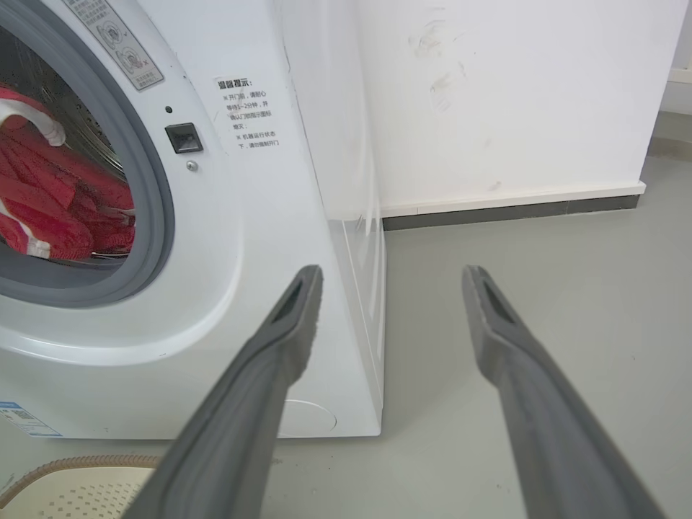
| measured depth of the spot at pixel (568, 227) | 34 inches. |
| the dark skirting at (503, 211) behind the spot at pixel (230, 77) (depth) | 27 inches. |
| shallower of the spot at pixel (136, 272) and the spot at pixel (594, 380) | The spot at pixel (136, 272). |
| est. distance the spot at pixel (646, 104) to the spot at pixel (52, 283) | 44 inches. |
